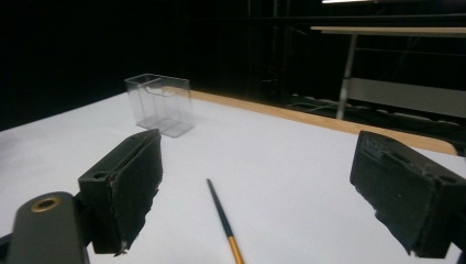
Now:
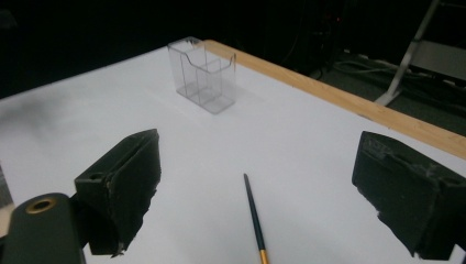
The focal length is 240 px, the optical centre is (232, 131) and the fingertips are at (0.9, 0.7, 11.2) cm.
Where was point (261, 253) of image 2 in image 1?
[230, 240]
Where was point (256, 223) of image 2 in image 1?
[224, 219]
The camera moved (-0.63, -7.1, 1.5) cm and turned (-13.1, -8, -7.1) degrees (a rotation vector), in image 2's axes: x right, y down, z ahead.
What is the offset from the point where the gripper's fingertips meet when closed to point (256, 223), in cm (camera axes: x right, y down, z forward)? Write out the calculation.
Match in image 1: (224, 219)
Lens distortion: small
Without the rotation = (224, 219) rotated by (13.1, 8, 7.1) degrees = (250, 161)
Disparity in y = 161 − 223 = -62 px
Pixels from centre = 161 − 131 = 30 px
Depth = (focal length × move down − pixels from centre × move ahead) ÷ disparity = (240 × (-7.1) − 30 × 1.5) ÷ (-62) = (-1704 − 45) ÷ (-62) = -1749 ÷ (-62) = 28.2 cm
Right of the camera = (x − centre x) × depth ÷ focal length = (256 − 232) × 28.2 ÷ 240 = 2.8 cm
Down from the camera = (y − centre y) × depth ÷ focal length = (223 − 131) × 28.2 ÷ 240 = 10.8 cm
Offset = (right, down, depth) − fingertips = (2.8, 10.8, 28.2) − (0.9, 0.7, 11.2) = (1.9, 10.1, 17.0) cm
If I closed now, would that point be between the fingertips? no
